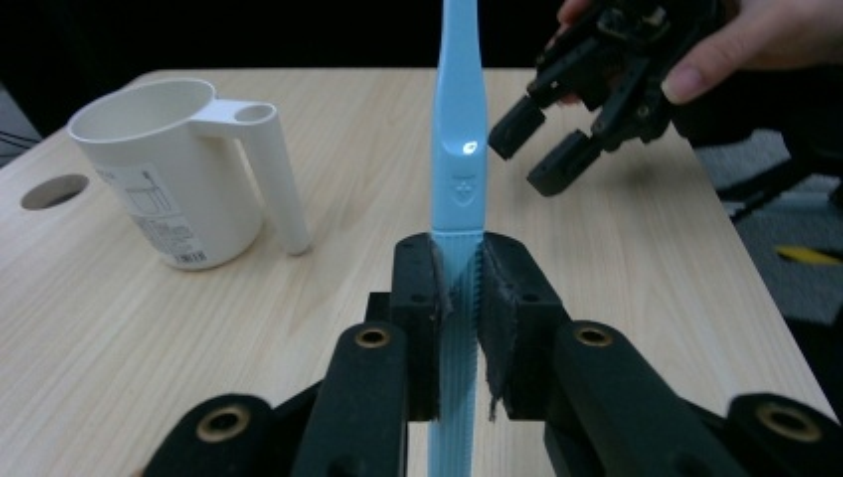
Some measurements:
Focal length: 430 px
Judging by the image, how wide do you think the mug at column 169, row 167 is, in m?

0.092 metres

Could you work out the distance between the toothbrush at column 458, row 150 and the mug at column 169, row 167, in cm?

19.6 centimetres

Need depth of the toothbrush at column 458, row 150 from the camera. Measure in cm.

7.9 centimetres

